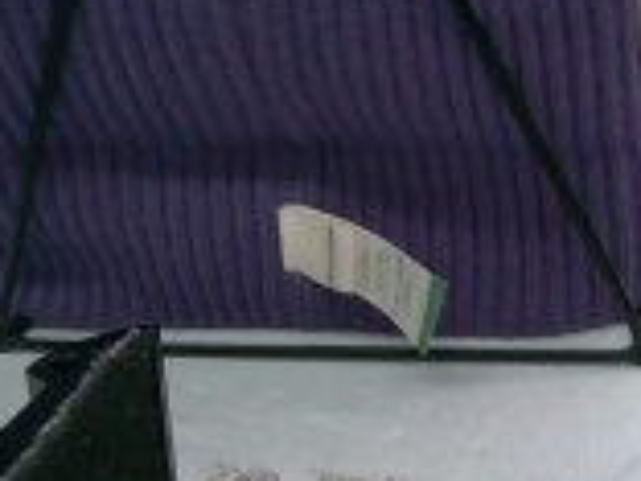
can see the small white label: Yes
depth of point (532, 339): 24.9 cm
